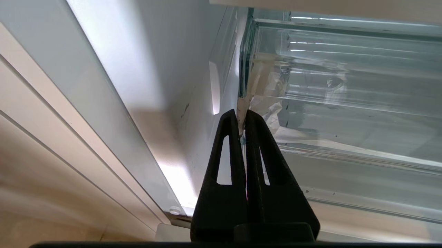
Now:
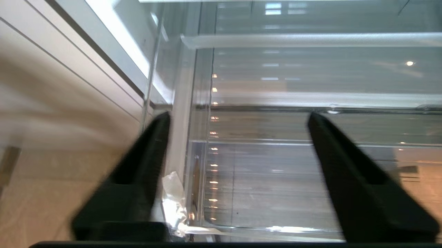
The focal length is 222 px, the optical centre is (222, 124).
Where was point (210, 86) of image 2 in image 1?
hidden
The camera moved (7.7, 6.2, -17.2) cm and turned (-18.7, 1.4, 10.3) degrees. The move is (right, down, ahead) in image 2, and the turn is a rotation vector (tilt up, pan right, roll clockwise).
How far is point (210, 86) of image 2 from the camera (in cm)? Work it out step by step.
Same point in image 1: hidden, so can't triangulate
Depth ≈ 37.1 cm
